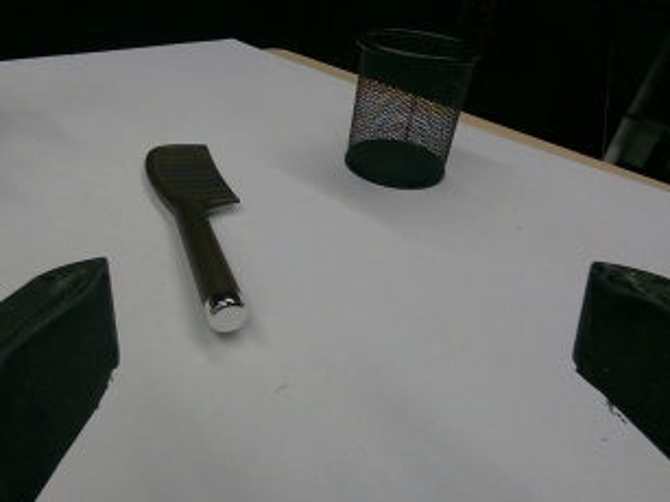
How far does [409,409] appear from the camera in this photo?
206mm

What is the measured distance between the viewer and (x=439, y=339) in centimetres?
24.2

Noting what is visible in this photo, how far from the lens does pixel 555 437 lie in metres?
0.20

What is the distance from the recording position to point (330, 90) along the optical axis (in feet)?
1.82

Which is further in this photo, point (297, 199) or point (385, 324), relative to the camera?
point (297, 199)

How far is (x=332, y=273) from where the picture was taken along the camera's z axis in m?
0.27

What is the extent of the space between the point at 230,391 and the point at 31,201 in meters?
0.20

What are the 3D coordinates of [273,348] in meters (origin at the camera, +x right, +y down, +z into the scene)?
(-0.029, 0.046, 0.222)

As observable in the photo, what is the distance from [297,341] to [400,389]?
0.171 feet

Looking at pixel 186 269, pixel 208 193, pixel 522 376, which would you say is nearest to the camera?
pixel 522 376

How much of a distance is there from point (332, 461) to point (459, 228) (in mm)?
200

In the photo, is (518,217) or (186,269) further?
(518,217)

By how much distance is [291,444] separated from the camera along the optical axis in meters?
0.18

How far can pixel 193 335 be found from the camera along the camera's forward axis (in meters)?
0.22

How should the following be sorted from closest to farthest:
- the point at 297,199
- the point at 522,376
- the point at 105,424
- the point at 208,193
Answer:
1. the point at 105,424
2. the point at 522,376
3. the point at 208,193
4. the point at 297,199

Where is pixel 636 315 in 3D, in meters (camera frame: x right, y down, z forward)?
(0.047, 0.010, 0.078)

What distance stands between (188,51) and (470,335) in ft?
1.82

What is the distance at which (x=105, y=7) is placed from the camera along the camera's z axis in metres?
1.20

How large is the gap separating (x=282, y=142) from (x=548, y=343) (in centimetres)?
26.7

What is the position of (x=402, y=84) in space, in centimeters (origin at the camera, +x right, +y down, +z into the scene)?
(4.6, -11.5, 32.8)

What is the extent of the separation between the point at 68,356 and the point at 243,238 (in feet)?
0.74

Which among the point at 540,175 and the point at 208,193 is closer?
the point at 208,193

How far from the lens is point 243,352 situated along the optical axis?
0.713 feet
